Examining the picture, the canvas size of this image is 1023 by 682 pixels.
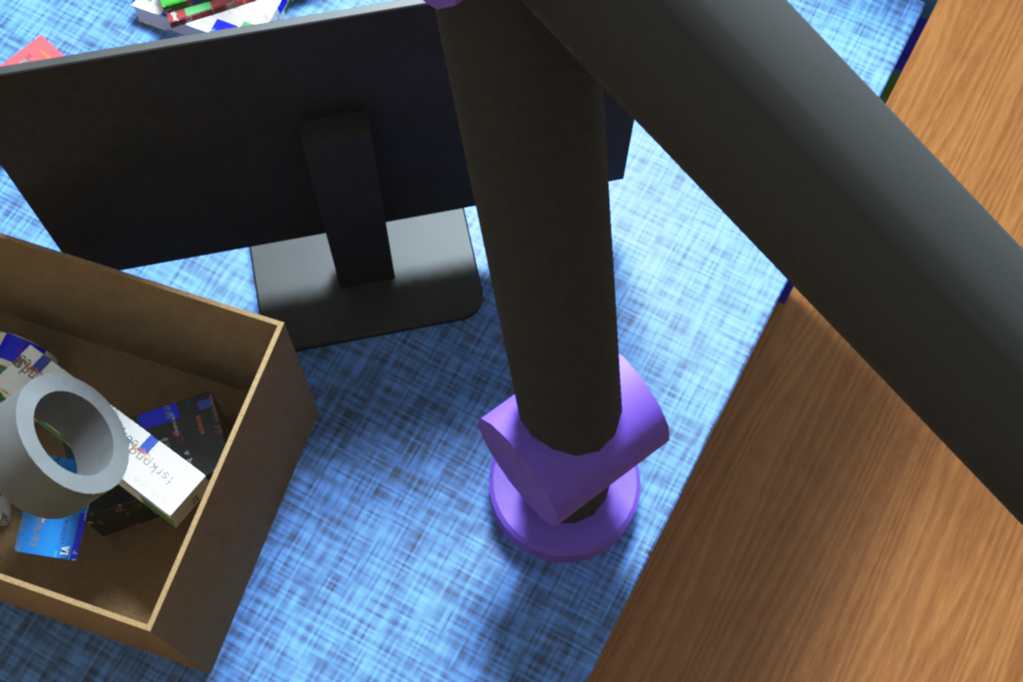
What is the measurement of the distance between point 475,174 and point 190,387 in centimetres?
61.4

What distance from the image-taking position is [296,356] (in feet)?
3.673

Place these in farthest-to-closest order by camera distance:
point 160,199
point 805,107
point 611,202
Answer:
point 611,202, point 160,199, point 805,107

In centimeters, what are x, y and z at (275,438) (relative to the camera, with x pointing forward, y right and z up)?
(113.5, -20.5, -8.5)

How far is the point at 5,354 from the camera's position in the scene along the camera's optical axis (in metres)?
1.203

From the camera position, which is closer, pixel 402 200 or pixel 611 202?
pixel 402 200

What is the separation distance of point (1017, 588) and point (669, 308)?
1.036m

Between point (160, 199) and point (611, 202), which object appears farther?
point (611, 202)

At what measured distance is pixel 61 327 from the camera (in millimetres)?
1268

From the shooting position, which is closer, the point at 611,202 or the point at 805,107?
the point at 805,107

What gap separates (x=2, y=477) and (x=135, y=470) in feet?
0.404

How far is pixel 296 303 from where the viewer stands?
1290mm

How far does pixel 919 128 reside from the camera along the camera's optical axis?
2.329m

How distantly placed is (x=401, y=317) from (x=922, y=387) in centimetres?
78.2

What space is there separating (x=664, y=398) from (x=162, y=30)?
67.5cm

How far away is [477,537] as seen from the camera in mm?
1213

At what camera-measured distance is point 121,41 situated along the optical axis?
141.5cm

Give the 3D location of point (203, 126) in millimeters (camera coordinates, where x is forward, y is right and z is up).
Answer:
(1035, -244, 170)

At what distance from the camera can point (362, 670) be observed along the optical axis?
116.6 centimetres

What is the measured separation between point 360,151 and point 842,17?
2.110 feet

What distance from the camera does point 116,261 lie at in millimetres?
1206

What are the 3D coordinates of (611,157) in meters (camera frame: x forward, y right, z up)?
(1.222, 0.094, 0.171)

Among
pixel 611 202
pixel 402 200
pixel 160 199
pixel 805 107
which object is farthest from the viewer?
pixel 611 202
